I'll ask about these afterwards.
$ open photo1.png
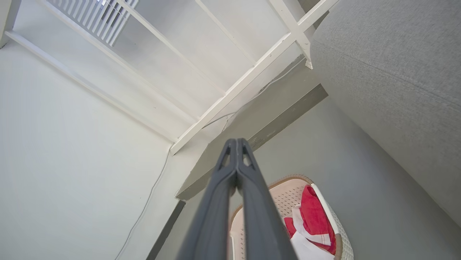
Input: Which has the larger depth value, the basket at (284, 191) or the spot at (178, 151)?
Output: the spot at (178, 151)
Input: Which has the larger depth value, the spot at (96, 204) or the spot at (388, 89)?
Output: the spot at (96, 204)
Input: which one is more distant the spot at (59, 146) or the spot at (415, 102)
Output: the spot at (59, 146)
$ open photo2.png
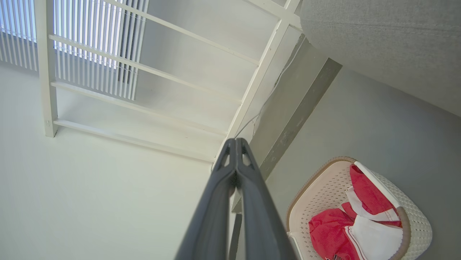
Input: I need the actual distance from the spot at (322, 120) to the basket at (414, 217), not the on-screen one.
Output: 0.430 meters
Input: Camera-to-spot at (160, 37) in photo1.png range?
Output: 0.680 meters
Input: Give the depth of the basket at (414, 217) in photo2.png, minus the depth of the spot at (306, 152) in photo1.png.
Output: -0.343 meters
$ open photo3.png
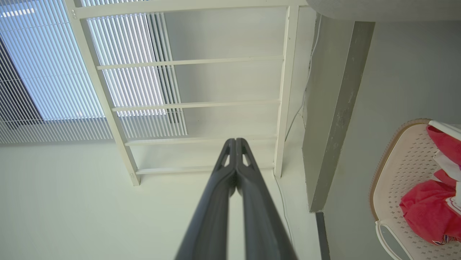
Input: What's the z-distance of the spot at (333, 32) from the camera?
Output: 0.677 meters
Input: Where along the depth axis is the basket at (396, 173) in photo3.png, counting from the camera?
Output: 0.396 meters
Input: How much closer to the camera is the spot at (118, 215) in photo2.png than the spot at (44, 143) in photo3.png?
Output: 0.292 meters
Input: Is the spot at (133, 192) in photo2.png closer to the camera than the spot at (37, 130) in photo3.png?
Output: yes
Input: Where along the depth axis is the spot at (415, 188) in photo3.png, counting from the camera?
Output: 0.389 meters
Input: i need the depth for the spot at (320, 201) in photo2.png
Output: 0.475 meters
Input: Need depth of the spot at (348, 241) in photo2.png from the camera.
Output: 0.383 meters
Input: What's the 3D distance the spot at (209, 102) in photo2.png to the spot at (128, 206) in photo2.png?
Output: 0.709 meters
